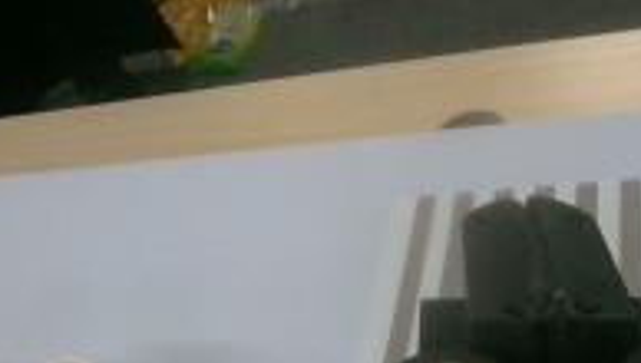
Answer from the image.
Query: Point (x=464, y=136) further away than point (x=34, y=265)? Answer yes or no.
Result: No
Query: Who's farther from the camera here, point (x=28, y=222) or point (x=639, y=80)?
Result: Point (x=28, y=222)
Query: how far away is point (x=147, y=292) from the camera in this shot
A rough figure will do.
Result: ~459 mm
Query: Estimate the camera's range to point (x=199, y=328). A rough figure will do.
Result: ~420 mm
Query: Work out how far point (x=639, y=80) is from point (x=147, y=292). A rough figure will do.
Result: ~326 mm
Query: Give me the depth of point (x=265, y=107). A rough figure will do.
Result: ~561 mm
